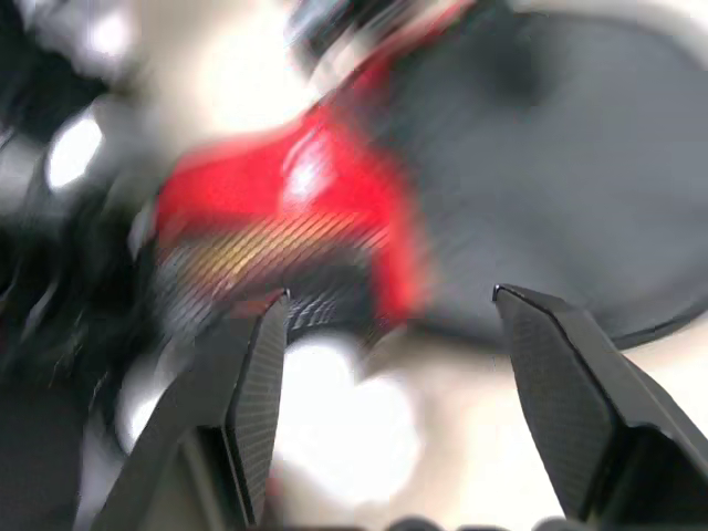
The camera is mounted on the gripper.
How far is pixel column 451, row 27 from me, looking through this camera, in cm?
21.4 cm from the camera.
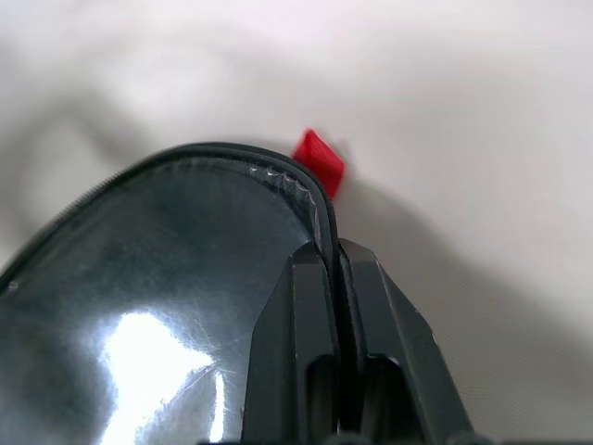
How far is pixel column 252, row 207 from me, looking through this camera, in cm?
11.6 cm from the camera.
